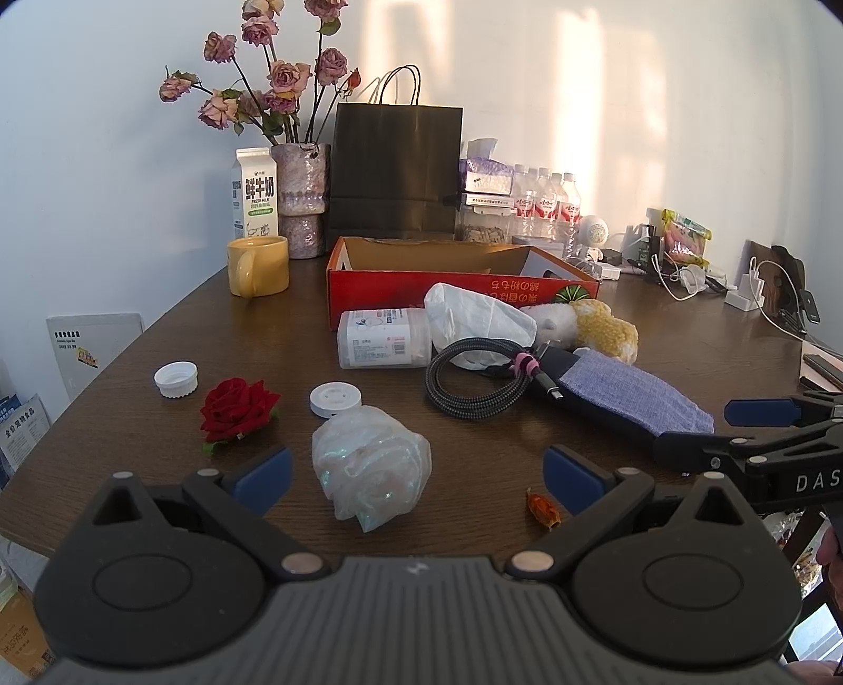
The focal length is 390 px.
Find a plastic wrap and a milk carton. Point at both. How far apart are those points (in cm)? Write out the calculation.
Plastic wrap: at (370, 465), depth: about 17.3 cm
Milk carton: at (253, 174), depth: about 62.9 cm
Offset across the image: about 47.4 cm
Depth offset = 62.9 - 17.3 = 45.6 cm
Straight-line distance = sqrt(offset across the image^2 + depth offset^2) = sqrt(47.4^2 + 45.6^2) = 65.8 cm
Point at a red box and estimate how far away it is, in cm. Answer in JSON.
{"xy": [370, 274], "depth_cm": 41.0}
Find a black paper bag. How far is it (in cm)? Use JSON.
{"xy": [393, 155], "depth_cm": 70.8}
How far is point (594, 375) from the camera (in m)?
0.30
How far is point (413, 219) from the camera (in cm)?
76.1
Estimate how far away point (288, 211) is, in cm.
71.5
